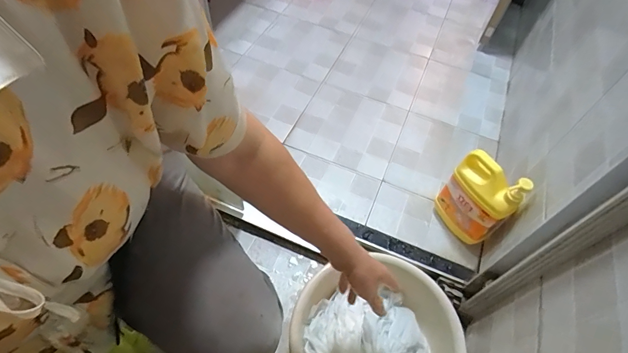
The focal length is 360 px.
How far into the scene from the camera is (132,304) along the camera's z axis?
396mm

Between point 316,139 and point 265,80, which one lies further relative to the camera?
point 265,80

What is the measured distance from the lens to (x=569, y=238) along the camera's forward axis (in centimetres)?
50.5

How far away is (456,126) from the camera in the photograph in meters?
1.11

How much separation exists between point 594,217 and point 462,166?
13.80 inches

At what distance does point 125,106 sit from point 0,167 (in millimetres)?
76

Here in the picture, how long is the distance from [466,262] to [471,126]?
47.1cm

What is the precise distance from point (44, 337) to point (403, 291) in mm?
621

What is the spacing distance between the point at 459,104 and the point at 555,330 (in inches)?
33.83

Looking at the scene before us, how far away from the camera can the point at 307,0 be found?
154.5cm

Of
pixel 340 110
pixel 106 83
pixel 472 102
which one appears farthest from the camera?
pixel 472 102

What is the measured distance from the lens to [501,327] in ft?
2.09

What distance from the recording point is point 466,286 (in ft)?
2.55

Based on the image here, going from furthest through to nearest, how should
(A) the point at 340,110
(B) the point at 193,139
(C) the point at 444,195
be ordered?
(A) the point at 340,110 → (C) the point at 444,195 → (B) the point at 193,139

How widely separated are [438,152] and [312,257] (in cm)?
48.1

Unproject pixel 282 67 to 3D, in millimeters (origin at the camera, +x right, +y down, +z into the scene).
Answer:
(-109, -381, 1253)

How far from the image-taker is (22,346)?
0.34 metres

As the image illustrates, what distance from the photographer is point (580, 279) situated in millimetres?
478

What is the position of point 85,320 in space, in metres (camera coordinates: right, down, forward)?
(-0.242, 0.153, 0.378)

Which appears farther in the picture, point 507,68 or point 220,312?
point 507,68

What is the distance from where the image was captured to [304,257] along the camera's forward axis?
2.840ft

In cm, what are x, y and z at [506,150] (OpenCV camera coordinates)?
(54.3, -7.3, 100.6)
